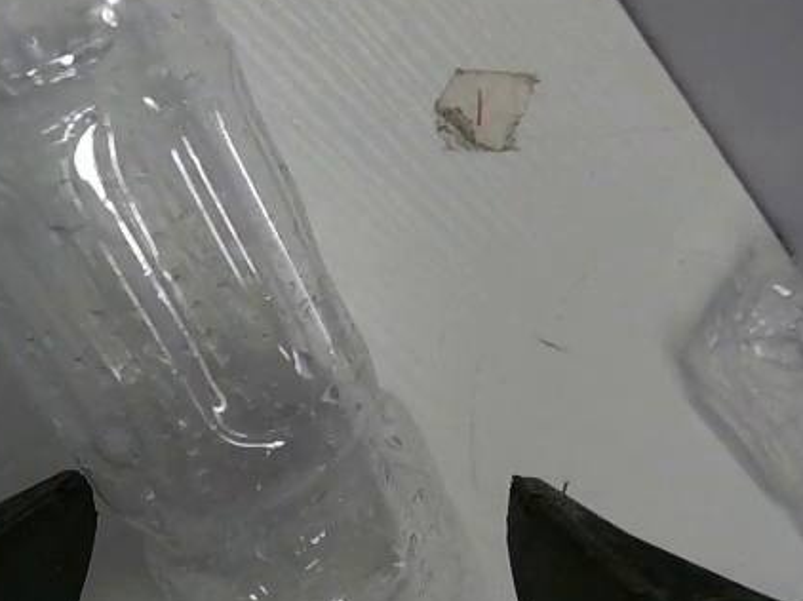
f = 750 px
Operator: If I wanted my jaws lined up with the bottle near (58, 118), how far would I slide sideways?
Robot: 47 millimeters left
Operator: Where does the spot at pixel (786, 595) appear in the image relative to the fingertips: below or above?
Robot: below
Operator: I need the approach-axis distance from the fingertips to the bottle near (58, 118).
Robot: 53 millimeters
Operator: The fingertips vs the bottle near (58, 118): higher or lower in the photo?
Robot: lower
